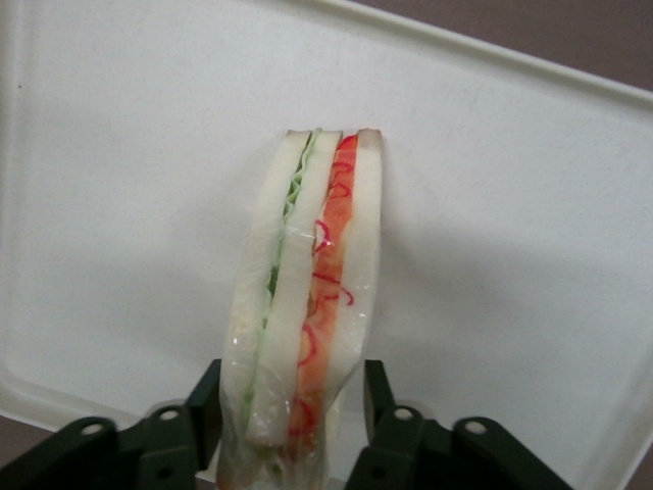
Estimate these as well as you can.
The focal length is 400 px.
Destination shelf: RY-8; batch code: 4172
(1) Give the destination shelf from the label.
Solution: RY-8
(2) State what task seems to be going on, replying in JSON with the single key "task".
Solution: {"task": "picking up or placing a wrapped sandwich"}
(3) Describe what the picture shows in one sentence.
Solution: A sandwich in clear wrapping, with green and red-orange fillings, lies in a white tray between the black fingers of a gripper.
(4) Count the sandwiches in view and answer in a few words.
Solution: One sandwich
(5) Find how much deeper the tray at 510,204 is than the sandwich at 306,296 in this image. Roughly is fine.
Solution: 62 millimetres
